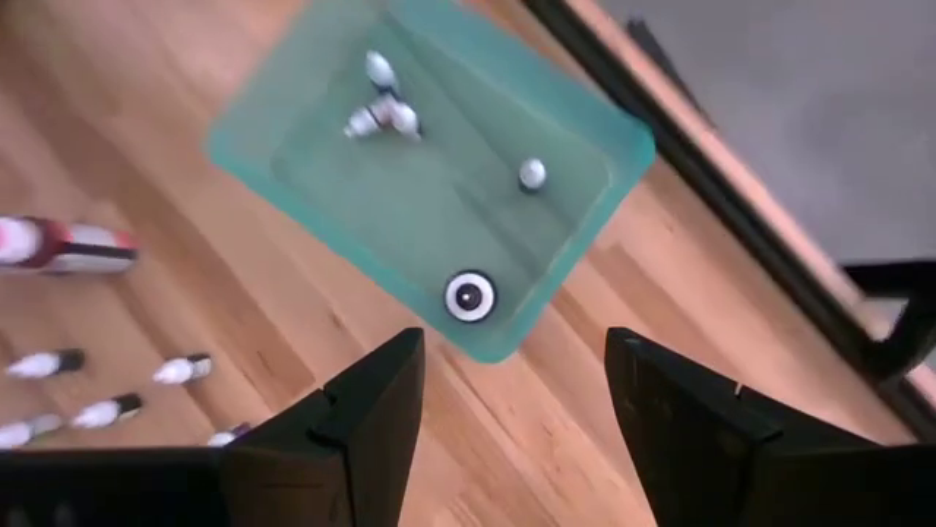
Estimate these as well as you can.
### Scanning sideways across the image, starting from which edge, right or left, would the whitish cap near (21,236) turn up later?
right

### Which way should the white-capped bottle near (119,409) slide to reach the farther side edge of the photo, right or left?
right

